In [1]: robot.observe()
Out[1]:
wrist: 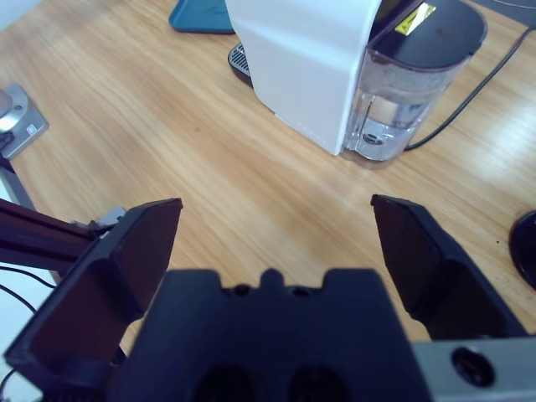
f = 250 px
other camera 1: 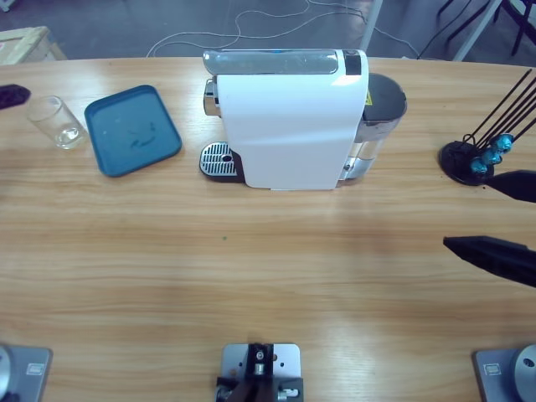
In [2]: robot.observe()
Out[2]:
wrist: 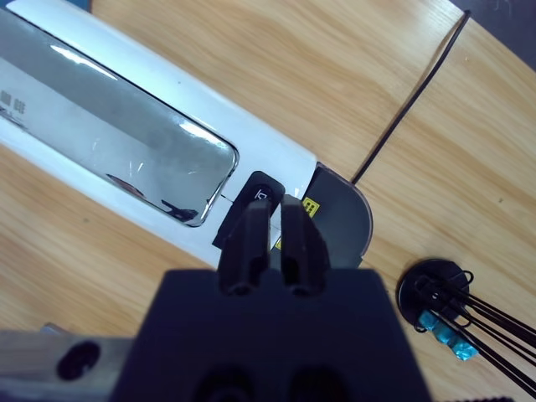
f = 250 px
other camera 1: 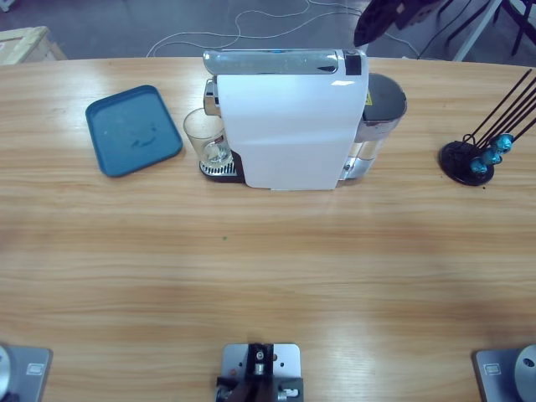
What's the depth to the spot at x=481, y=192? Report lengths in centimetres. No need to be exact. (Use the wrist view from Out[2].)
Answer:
36 centimeters
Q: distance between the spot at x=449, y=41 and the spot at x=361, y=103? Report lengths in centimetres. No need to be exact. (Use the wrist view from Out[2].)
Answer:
15 centimeters
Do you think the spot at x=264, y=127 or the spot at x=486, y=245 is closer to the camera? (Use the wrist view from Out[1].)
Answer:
The spot at x=486, y=245
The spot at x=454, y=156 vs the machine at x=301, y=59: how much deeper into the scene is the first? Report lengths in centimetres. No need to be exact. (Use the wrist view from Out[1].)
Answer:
8 centimeters
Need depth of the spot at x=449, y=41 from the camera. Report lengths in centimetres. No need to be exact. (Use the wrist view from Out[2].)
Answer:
33 centimeters
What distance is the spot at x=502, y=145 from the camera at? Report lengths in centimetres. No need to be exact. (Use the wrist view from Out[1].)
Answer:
34 centimeters
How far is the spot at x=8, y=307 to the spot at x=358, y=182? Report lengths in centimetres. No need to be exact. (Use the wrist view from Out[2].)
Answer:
55 centimeters
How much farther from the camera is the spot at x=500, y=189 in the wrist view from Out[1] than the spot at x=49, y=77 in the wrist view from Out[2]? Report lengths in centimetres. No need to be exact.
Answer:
20 centimeters
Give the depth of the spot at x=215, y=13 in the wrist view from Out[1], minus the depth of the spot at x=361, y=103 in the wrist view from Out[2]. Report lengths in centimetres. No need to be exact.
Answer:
16 centimeters
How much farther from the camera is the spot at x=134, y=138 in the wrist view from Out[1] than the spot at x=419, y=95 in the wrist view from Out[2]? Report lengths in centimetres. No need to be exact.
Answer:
8 centimeters
